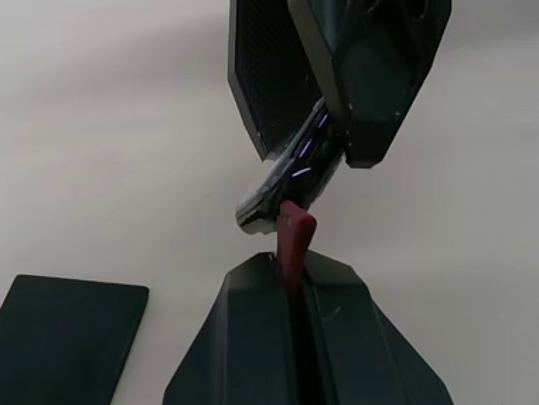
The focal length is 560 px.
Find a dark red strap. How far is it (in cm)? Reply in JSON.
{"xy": [294, 230], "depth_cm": 8.4}
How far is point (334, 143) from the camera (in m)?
0.098
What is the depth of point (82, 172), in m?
0.241
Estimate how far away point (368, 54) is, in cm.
8.7
